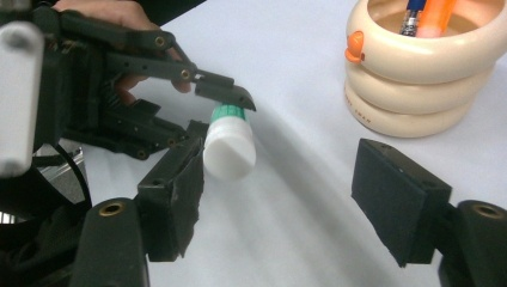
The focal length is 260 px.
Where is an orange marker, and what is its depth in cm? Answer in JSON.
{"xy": [435, 14], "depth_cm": 19.0}
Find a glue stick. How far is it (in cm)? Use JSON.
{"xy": [230, 147], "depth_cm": 15.4}
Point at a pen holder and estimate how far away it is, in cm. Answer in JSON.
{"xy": [416, 80], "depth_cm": 16.9}
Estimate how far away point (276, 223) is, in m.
0.219
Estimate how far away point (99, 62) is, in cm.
15.3
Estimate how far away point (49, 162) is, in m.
1.152
